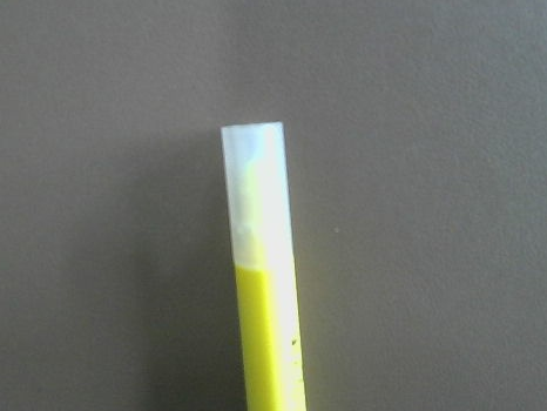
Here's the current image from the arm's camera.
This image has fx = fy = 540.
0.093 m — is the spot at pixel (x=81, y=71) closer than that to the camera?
nope
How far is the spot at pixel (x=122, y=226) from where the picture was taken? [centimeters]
roughly 14.5 cm
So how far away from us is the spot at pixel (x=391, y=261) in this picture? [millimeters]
roughly 150 mm
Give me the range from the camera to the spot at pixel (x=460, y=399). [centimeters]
roughly 15.8 cm
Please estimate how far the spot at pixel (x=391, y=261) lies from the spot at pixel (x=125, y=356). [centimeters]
roughly 7.8 cm
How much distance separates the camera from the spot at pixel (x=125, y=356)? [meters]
roughly 0.151 m
